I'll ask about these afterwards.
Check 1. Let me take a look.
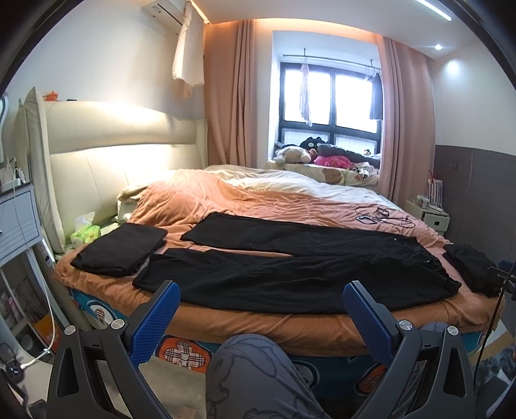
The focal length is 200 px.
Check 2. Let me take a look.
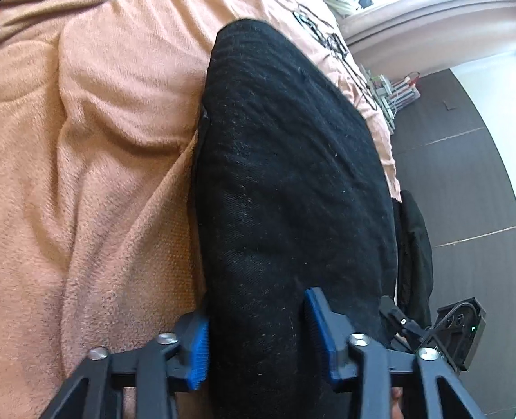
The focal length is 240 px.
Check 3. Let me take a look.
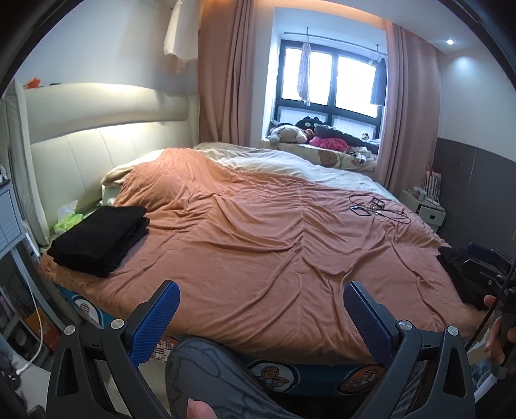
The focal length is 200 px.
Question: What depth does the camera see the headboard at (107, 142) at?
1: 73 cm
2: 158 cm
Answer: 1

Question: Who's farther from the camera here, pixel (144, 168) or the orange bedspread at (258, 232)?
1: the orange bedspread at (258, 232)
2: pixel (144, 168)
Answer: 2

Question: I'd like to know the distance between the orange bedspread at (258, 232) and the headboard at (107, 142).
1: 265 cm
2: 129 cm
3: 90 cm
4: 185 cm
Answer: 3

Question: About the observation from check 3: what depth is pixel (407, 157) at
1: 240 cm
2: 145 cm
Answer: 2

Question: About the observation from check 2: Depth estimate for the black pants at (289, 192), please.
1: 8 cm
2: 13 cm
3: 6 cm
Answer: 2

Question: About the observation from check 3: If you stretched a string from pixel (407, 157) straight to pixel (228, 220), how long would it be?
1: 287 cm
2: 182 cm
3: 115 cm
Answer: 2

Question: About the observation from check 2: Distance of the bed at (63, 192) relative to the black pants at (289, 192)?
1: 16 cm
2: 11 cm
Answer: 2

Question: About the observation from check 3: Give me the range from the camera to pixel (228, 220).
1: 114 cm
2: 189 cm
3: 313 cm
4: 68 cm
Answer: 4

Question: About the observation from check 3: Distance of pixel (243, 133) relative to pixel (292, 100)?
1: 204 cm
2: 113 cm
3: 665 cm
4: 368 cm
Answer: 2

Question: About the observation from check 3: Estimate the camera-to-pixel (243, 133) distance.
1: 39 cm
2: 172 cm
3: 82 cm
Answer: 2

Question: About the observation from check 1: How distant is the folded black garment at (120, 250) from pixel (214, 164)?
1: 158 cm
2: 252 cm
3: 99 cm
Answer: 1

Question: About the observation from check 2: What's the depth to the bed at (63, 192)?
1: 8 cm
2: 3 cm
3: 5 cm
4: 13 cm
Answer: 1

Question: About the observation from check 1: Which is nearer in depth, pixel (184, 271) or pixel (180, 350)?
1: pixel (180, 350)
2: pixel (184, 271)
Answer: 1

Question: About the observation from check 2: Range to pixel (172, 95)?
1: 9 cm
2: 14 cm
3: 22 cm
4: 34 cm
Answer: 2

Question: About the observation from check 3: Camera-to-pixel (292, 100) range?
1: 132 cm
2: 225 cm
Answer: 2

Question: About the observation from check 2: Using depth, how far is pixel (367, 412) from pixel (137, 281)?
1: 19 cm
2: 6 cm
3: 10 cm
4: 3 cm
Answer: 3

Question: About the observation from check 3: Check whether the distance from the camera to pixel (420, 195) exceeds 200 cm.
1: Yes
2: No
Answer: 2

